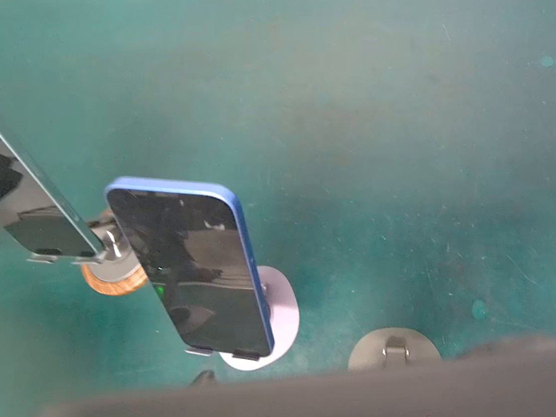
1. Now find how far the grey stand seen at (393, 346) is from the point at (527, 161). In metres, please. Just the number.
0.206
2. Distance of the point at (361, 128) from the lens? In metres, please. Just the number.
0.350
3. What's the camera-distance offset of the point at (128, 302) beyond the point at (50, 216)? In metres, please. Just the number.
0.085
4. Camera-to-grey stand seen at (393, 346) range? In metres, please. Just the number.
0.275
